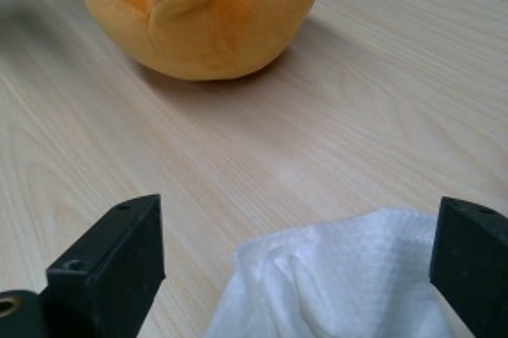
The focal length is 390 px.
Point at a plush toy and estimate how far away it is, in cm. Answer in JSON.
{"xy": [204, 27], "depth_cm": 18.8}
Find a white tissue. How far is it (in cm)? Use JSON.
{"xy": [330, 310], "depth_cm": 13.3}
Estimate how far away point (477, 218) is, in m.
0.083
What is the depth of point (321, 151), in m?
0.205
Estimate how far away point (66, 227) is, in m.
0.187
